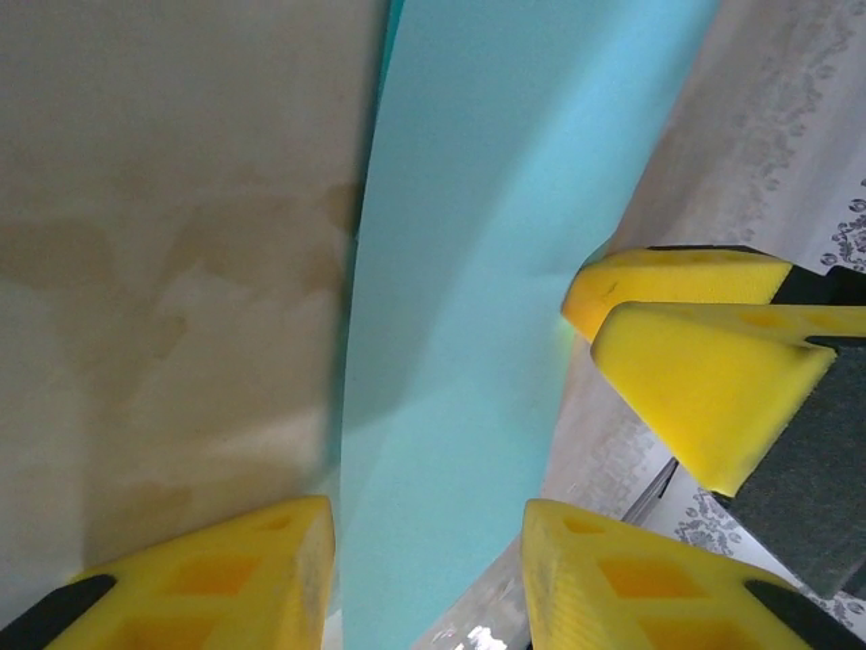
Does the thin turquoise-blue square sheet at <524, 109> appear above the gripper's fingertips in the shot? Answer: Yep
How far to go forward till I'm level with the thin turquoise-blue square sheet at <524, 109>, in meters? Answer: 0.033 m
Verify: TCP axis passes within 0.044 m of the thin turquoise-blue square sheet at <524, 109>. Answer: Nope
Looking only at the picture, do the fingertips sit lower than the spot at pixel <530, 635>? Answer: Nope
